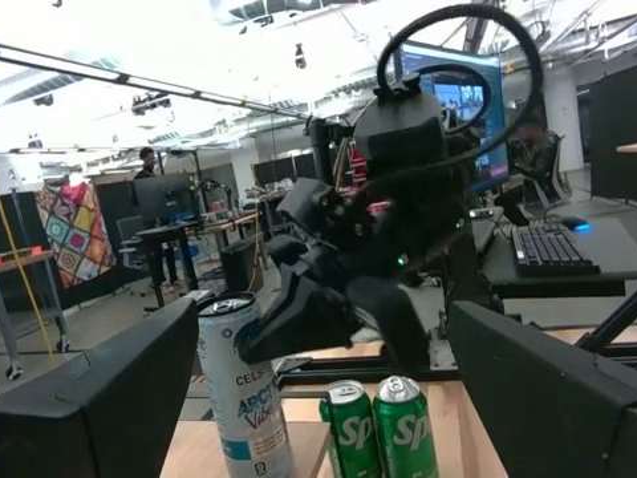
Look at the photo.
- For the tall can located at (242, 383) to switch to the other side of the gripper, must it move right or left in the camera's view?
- right
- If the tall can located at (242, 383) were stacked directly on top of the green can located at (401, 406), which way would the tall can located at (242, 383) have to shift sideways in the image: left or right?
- right
